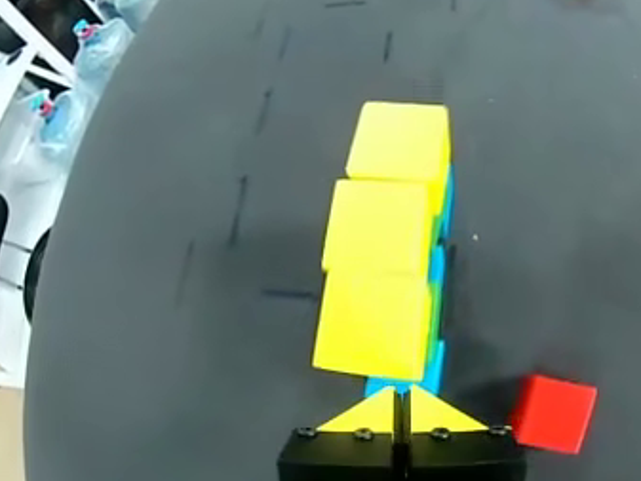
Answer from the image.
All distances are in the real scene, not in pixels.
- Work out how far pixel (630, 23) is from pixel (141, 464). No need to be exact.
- ~19 inches
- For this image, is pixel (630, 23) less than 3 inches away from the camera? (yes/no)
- no
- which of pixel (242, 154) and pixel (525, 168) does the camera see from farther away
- Pixel (242, 154) lies farther out.
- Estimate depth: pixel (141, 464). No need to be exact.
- It's roughly 9 inches from the lens.
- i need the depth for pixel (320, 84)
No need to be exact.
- It's roughly 10 inches from the lens.
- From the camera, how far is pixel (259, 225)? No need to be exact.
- Looks like 10 inches.
